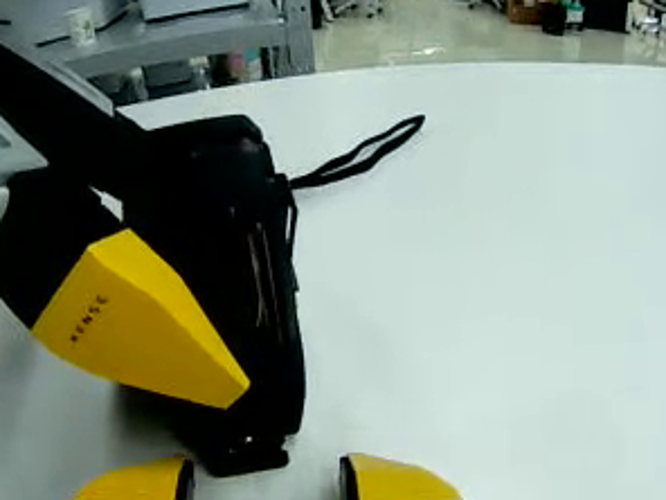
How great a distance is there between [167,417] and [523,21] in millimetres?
4696

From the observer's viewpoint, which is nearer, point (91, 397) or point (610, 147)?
point (91, 397)

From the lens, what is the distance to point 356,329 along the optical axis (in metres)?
0.183

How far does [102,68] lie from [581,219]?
86.6cm

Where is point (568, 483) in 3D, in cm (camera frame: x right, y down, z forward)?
(7.7, 7.4, 12.7)

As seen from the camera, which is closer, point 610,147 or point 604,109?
point 610,147

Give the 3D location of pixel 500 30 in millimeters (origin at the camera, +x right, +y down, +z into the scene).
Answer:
(1512, -1875, 3664)

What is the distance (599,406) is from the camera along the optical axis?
148mm

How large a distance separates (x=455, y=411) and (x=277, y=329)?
0.240 ft

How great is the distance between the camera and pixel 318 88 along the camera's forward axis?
1.310ft

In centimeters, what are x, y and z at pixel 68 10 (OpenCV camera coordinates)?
(-60.3, -56.5, 88.5)

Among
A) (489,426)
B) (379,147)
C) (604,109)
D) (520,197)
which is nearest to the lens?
(489,426)

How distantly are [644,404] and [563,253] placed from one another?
3.53 inches

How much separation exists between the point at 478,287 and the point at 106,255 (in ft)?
0.523

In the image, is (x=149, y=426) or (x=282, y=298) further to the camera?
(x=149, y=426)

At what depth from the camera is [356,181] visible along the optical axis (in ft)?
0.889

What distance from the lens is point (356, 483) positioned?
93mm

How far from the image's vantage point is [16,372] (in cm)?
16.1

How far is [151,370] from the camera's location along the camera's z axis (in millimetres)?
87

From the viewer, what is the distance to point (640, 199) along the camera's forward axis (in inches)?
9.92

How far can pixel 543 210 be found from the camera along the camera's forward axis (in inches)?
9.61

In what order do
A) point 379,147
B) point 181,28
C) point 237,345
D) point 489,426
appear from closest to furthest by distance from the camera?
point 237,345
point 489,426
point 379,147
point 181,28

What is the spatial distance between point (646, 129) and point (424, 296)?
0.972ft
